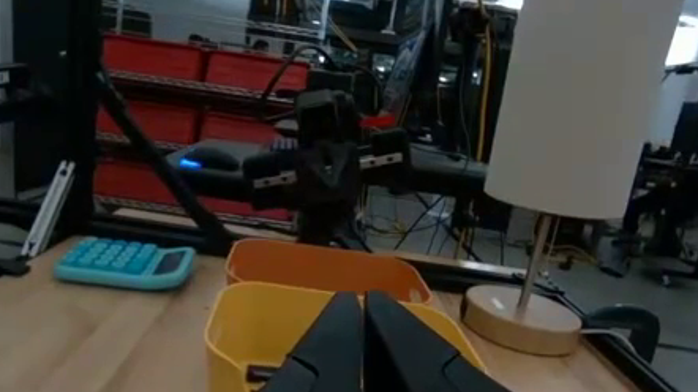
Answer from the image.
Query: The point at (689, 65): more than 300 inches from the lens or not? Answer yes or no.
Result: No.
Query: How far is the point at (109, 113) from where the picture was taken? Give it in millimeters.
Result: 701 millimeters.
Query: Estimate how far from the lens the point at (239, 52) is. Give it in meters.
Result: 2.605 meters.
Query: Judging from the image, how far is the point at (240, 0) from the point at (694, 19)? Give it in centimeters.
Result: 424.0 centimeters.
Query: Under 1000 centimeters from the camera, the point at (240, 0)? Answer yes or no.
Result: Yes.
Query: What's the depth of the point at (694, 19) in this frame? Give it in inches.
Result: 204.9 inches.
